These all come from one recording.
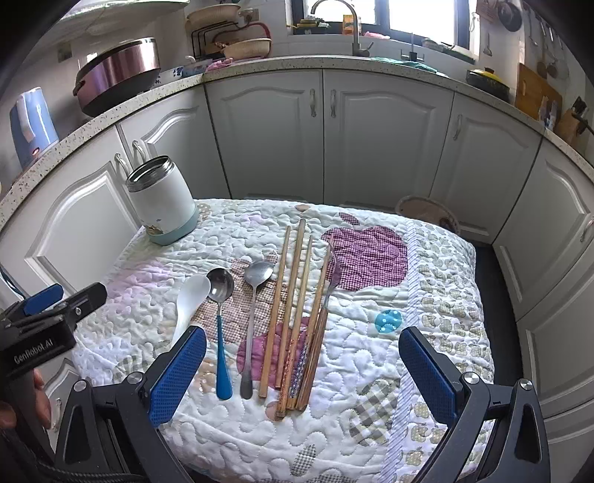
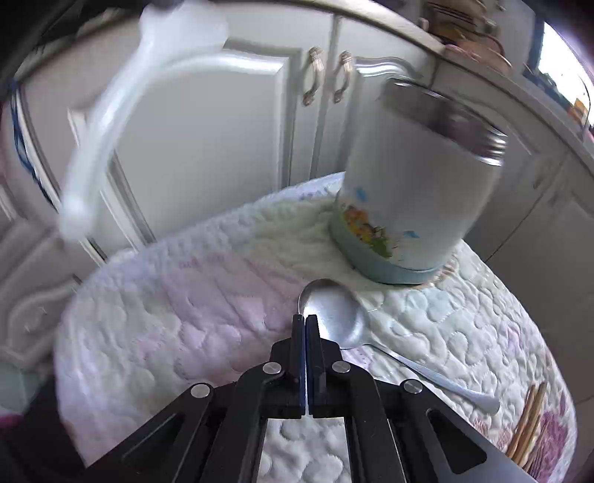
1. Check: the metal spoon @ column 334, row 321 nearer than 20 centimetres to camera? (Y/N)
Y
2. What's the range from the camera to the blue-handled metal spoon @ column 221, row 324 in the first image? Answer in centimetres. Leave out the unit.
25.0
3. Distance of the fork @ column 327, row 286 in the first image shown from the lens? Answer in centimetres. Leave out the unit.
27.7
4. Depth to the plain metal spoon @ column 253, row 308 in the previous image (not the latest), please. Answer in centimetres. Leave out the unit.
26.2
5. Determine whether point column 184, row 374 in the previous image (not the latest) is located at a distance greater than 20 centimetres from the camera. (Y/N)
N
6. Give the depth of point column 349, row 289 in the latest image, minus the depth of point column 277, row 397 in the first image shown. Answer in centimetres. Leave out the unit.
-4.3
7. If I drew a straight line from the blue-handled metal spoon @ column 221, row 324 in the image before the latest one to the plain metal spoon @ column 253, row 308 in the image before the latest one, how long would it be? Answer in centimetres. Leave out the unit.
4.4
